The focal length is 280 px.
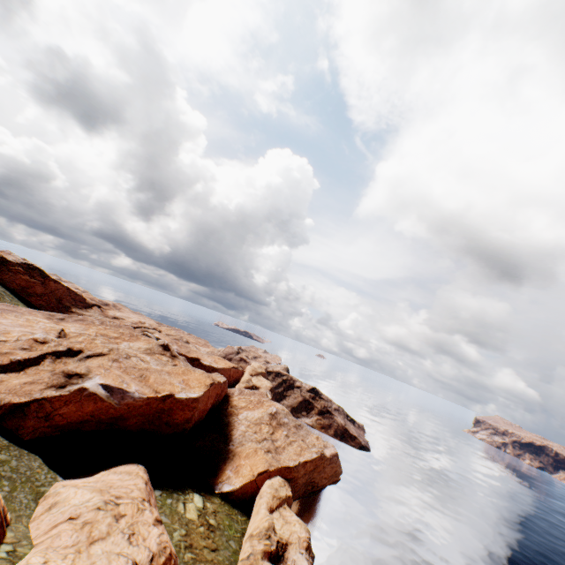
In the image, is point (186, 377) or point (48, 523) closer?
point (48, 523)

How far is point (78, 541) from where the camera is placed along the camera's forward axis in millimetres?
17953

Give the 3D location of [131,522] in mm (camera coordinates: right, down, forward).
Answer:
(-11014, 17539, 20672)

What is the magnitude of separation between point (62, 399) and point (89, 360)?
11.8 meters

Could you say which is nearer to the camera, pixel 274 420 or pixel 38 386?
pixel 38 386

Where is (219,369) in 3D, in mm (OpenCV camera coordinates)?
(-16129, 22220, 72188)

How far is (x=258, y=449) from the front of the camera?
4369cm

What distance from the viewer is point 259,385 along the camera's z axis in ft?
250

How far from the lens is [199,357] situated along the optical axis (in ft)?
251

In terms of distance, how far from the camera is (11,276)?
191 ft

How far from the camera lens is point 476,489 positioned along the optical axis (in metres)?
79.8

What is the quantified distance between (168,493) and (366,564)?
27367 millimetres

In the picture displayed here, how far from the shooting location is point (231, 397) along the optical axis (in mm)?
62375

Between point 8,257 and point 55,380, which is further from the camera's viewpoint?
point 8,257

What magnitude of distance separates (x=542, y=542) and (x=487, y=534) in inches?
725

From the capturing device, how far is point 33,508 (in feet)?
68.2

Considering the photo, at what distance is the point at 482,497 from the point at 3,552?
10025 centimetres

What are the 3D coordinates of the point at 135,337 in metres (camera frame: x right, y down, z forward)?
(-31.79, 11.93, 61.09)

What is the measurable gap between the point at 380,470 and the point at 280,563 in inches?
1950

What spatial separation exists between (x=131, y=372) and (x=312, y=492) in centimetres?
3461

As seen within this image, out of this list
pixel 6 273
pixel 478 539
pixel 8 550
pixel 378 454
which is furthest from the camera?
pixel 378 454

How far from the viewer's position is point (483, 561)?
46.5 m

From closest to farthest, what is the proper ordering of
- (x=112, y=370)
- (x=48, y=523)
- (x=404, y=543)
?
(x=48, y=523) < (x=112, y=370) < (x=404, y=543)
